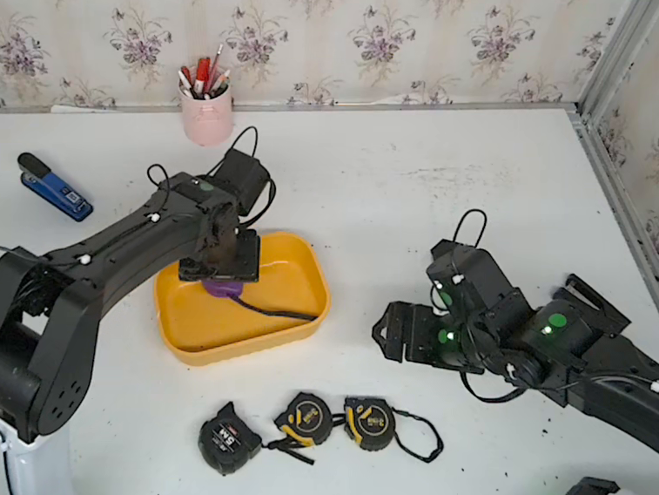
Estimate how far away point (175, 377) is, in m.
0.906
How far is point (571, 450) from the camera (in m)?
0.832
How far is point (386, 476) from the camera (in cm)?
82.1
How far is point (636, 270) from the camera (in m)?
1.023
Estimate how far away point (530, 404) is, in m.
0.873
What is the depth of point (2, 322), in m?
0.500
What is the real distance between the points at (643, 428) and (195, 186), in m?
0.462
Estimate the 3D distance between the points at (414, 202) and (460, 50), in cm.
30.9
